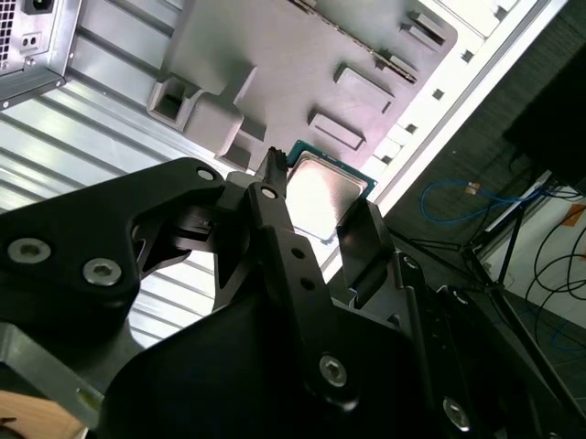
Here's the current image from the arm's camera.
> Do you think the spot at (x=551, y=211) or the spot at (x=327, y=83) is closer to the camera?
the spot at (x=327, y=83)
> From the spot at (x=486, y=26), how far is the spot at (x=327, y=83)?
14.7 cm
> So how far away from us is the spot at (x=506, y=61) in this picture?
33.0 cm
> Tell me which of the spot at (x=486, y=26) and the spot at (x=19, y=346) sits nearer to the lens.
the spot at (x=19, y=346)
> Depth of the spot at (x=558, y=158) from the viewer?
103.4 cm
> is the spot at (x=260, y=147) further away than 80 cm from cam
no
